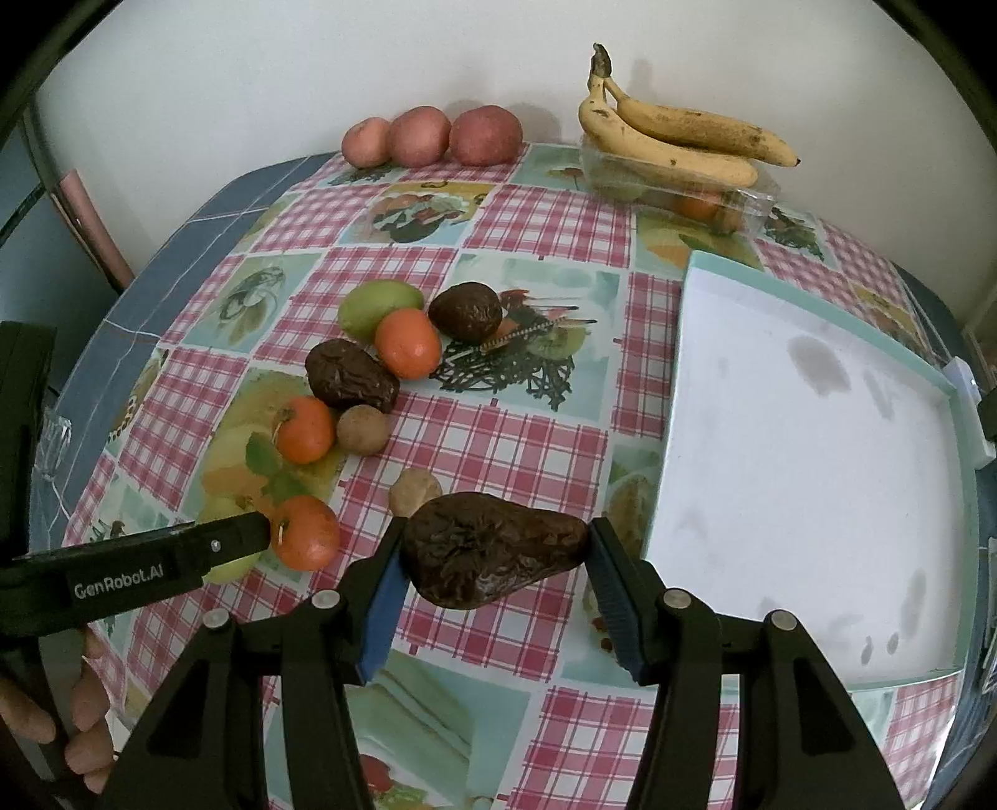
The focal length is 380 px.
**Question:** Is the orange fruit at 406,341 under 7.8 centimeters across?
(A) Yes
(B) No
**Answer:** (A) Yes

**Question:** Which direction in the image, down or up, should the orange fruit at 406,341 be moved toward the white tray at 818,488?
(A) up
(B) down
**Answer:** (B) down

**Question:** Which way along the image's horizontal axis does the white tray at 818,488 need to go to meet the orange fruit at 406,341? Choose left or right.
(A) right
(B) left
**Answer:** (B) left

